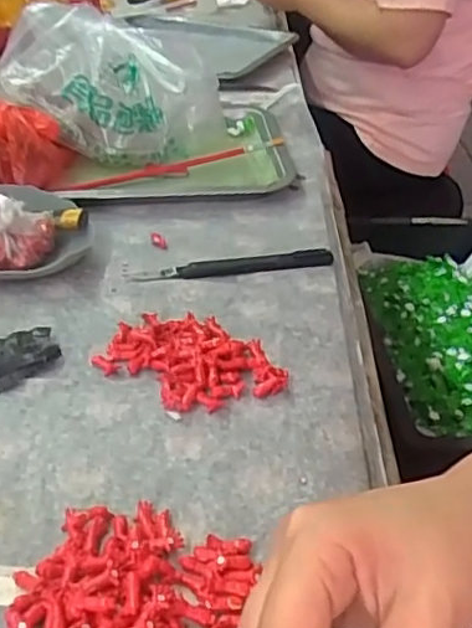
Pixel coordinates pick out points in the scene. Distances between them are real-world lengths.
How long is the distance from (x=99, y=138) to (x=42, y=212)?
0.12 meters

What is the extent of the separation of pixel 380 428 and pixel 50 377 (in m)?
0.21

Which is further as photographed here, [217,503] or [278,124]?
[278,124]

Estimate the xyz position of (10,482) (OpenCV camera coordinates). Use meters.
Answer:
(-0.125, 0.093, 0.387)

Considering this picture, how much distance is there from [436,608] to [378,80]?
97.9 centimetres

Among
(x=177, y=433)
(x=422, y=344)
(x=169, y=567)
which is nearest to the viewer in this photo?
(x=169, y=567)

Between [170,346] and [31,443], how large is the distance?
10.8 cm

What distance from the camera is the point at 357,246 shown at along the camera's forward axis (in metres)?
1.01

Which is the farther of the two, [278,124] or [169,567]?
[278,124]

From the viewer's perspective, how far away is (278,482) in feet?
1.30

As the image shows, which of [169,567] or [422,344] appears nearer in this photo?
[169,567]

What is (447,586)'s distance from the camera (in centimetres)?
22.2

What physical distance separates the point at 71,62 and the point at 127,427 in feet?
1.29

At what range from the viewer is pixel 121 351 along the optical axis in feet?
1.54

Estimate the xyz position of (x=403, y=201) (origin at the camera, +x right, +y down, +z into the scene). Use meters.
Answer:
(0.280, -0.190, 1.191)

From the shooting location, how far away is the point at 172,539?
352 mm

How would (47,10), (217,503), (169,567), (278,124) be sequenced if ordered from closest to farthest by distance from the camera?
(169,567) → (217,503) → (47,10) → (278,124)

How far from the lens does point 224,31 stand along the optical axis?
108.4 centimetres

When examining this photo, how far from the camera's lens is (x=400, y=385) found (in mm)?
814

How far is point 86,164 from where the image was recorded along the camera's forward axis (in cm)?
67.8

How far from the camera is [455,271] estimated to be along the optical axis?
3.283 ft

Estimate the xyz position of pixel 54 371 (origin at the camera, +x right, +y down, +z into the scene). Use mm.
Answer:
(-120, 38, 457)

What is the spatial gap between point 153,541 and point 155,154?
42.5cm
